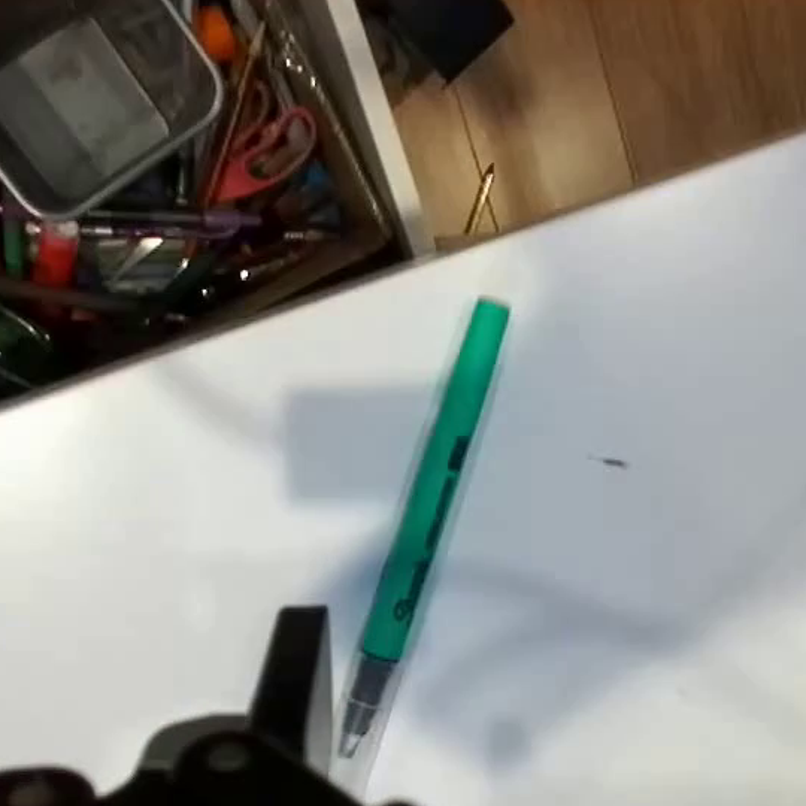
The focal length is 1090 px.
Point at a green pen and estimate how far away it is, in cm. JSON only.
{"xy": [442, 461], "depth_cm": 27.1}
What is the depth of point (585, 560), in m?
0.291
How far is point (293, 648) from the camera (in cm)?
14.1
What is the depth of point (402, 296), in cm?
26.8
